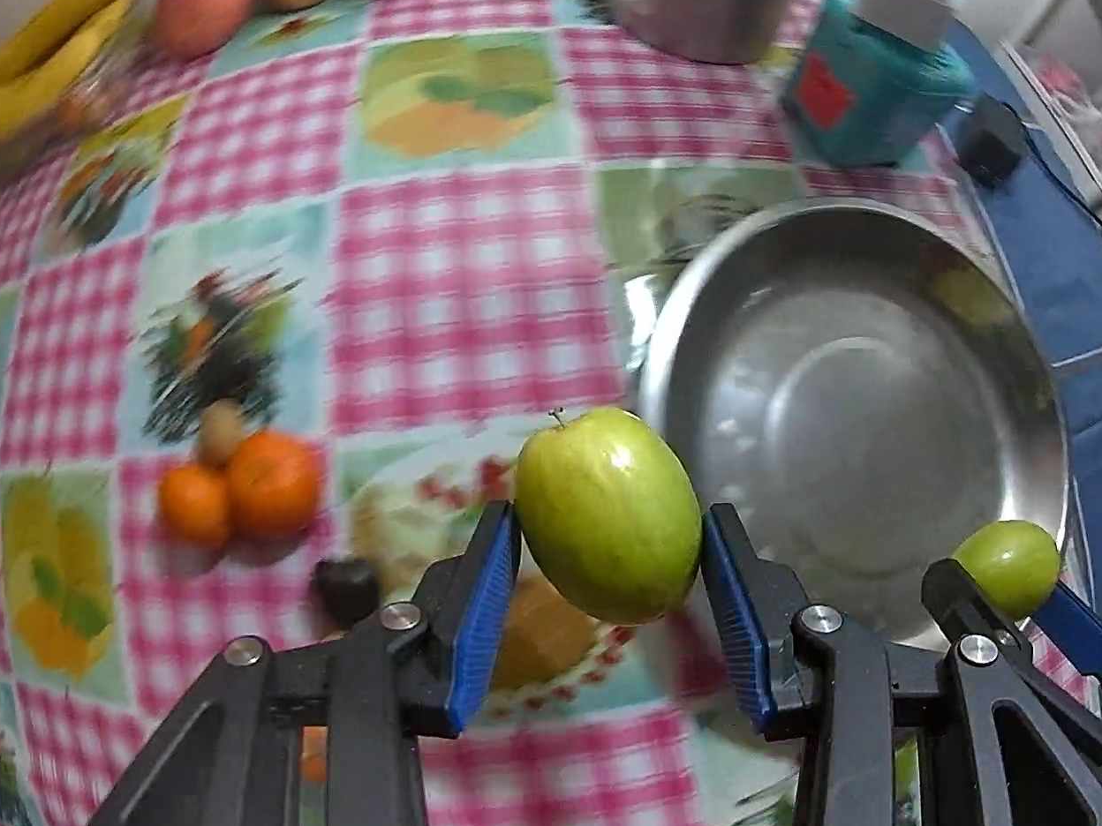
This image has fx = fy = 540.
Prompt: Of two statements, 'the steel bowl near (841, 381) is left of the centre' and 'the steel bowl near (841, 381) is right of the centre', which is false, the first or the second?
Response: the first

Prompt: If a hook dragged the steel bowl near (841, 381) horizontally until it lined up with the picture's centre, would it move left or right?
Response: left

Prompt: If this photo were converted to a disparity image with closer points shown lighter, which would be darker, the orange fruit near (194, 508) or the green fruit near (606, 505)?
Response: the orange fruit

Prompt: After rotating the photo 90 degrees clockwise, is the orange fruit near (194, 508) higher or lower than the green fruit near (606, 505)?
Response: higher

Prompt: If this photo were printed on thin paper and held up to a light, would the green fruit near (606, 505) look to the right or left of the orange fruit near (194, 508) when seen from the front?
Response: right

